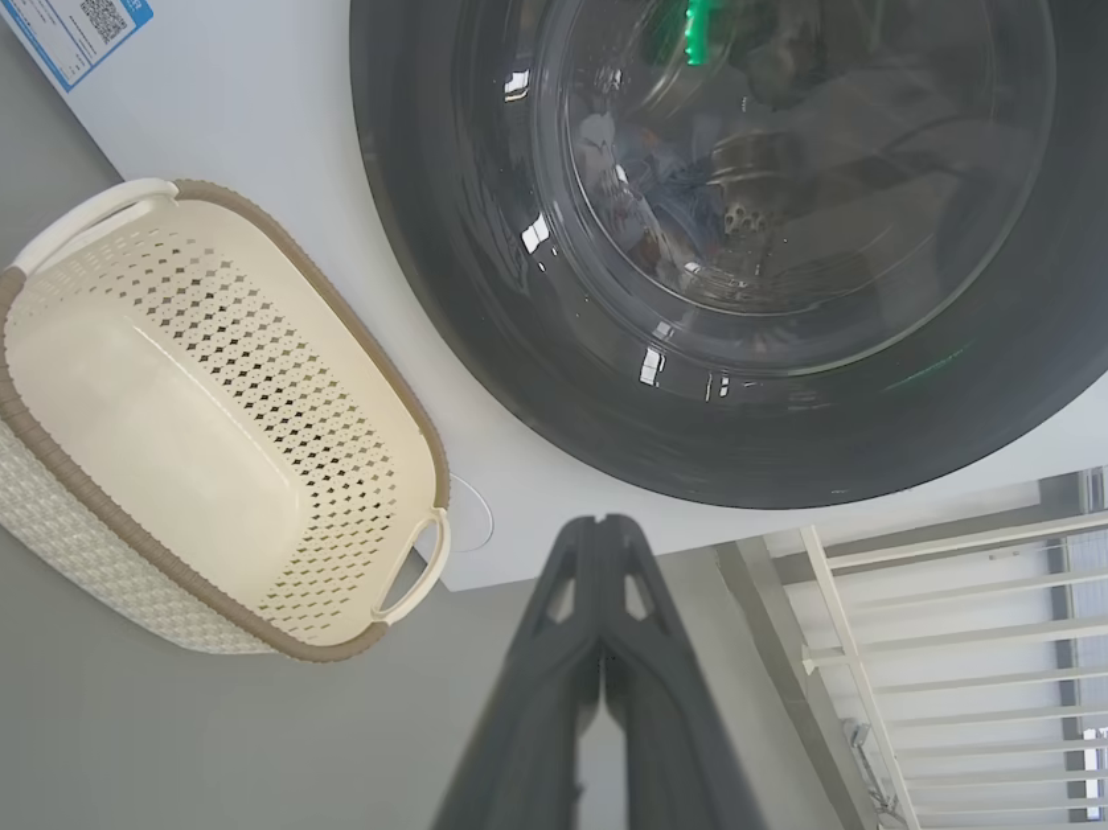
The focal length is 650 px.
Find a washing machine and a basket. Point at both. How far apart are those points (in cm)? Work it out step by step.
Washing machine: at (804, 303), depth ~ 45.5 cm
Basket: at (180, 428), depth ~ 48.5 cm
Difference across the image ~ 47.3 cm
Depth difference = 48.5 - 45.5 = 3.0 cm
Distance = sqrt(difference across the image**2 + depth difference**2) = sqrt(47.3**2 + 3.0**2) = 47.4 cm
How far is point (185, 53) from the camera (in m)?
0.40
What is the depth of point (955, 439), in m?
0.41
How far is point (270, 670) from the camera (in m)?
0.49
